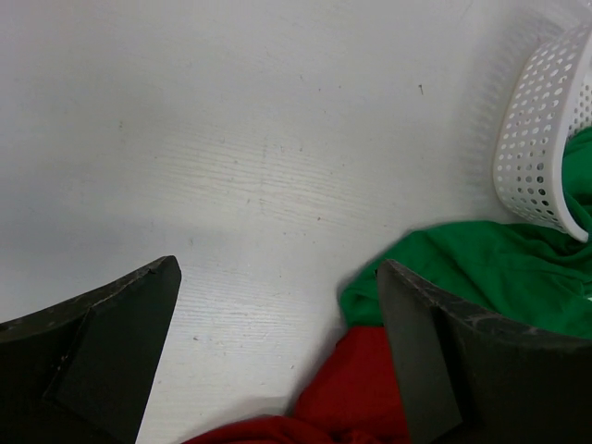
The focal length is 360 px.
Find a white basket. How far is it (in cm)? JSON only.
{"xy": [549, 108], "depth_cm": 32.9}
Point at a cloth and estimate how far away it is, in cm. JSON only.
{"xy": [350, 404], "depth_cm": 32.7}
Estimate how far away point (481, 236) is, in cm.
36.5
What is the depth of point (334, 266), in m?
0.34
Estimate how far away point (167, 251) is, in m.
0.28
